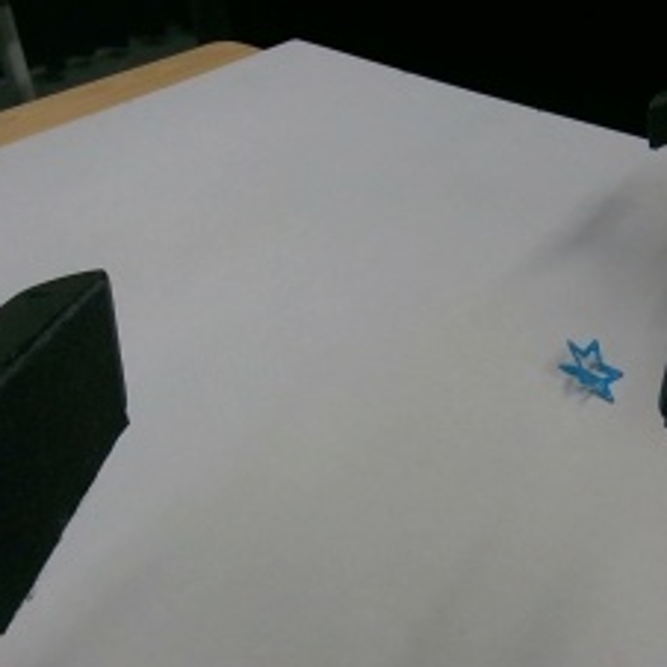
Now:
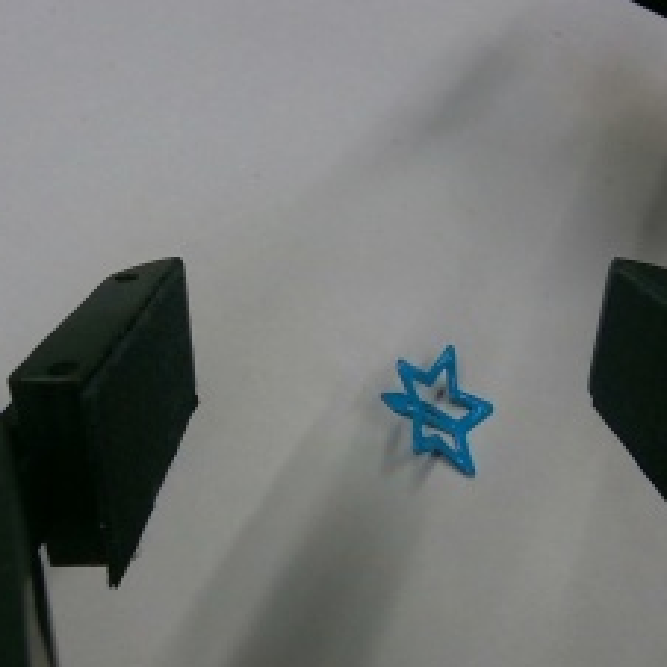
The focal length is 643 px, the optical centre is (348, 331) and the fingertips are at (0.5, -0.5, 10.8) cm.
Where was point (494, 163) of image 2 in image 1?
[618, 257]
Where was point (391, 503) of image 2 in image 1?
[564, 414]
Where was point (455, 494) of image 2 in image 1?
[604, 411]
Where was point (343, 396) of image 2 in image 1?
[535, 366]
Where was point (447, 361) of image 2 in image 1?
[594, 347]
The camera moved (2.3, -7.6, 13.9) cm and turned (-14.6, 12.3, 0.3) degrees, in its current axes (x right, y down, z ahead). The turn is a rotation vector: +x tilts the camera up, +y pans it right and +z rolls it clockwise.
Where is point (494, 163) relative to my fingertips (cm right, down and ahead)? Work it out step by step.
Same point in image 1: (618, 257)
Lens distortion: small
With the camera's turn undone = (618, 257) rotated by (14.6, -12.3, -0.3) degrees = (477, 91)
Disparity in y = 91 - 163 = -72 px
Pixels from centre = 91 - 331 = -240 px
Depth = (focal length * move down - pixels from centre * move ahead) / disparity = (643 * (-7.6) - (-240) * 13.9) / (-72) = (-4886.8 - (-3336)) / (-72) = -1550.8 / (-72) = 21.5 cm
Right of the camera = (x - centre x) * depth / focal length = (494 - 348) * 21.5 / 643 = 4.9 cm
Down from the camera = (y - centre y) * depth / focal length = (163 - 331) * 21.5 / 643 = -5.6 cm
Offset = (right, down, depth) - fingertips = (4.9, -5.6, 21.5) - (0.5, -0.5, 10.8) = (4.4, -5.1, 10.7) cm
Between the fingers? no
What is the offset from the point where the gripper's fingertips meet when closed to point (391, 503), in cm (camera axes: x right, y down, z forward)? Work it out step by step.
Same point in image 1: (564, 414)
Lens distortion: small
With the camera's turn undone = (564, 414) rotated by (14.6, -12.3, -0.3) degrees = (418, 248)
Disparity in y = 248 - 503 = -255 px
Pixels from centre = 248 - 331 = -83 px
Depth = (focal length * move down - pixels from centre * move ahead) / disparity = (643 * (-7.6) - (-83) * 13.9) / (-255) = (-4886.8 - (-1153.7)) / (-255) = -3733.1 / (-255) = 14.6 cm
Right of the camera = (x - centre x) * depth / focal length = (391 - 348) * 14.6 / 643 = 1.0 cm
Down from the camera = (y - centre y) * depth / focal length = (503 - 331) * 14.6 / 643 = 3.9 cm
Offset = (right, down, depth) - fingertips = (1.0, 3.9, 14.6) - (0.5, -0.5, 10.8) = (0.5, 4.4, 3.8) cm
Between the fingers? no
